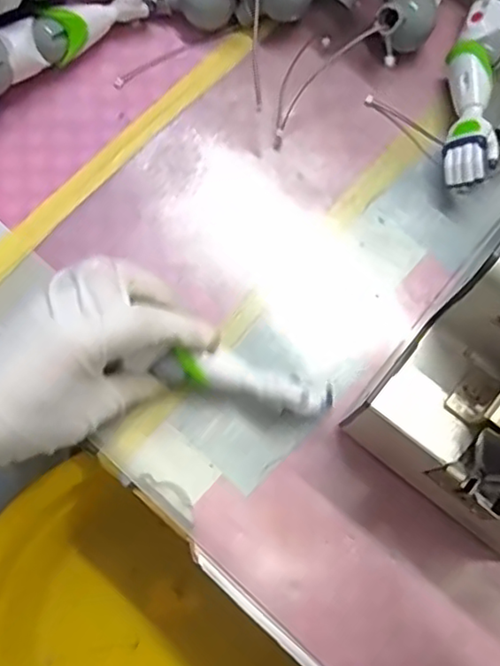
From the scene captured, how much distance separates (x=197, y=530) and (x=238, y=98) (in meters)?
0.28

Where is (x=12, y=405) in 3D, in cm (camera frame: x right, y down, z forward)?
(-11.6, 3.6, 30.7)

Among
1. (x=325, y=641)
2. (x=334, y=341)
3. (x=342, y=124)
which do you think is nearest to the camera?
(x=325, y=641)

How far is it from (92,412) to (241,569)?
0.12 metres

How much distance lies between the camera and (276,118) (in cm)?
42.2

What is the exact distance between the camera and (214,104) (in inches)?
16.93

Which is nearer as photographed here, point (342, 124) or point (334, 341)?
point (334, 341)

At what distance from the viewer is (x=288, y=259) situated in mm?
406

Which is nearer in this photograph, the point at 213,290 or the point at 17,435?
the point at 17,435

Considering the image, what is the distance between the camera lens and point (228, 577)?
0.35 metres

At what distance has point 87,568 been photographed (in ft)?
1.52

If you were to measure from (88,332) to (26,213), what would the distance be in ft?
0.47

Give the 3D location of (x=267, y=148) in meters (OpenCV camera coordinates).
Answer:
(0.011, -0.120, 0.426)

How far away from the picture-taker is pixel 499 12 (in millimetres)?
423

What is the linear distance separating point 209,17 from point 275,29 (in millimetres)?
48

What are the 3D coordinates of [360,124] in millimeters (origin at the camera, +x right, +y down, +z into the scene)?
(73, -138, 434)

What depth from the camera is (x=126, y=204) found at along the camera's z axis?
412 mm

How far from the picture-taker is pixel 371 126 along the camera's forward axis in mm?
434

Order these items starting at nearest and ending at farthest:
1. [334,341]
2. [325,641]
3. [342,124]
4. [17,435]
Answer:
[17,435] < [325,641] < [334,341] < [342,124]

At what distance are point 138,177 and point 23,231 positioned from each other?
0.08m

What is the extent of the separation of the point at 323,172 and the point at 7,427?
252 millimetres

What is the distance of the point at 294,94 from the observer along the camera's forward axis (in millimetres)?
425
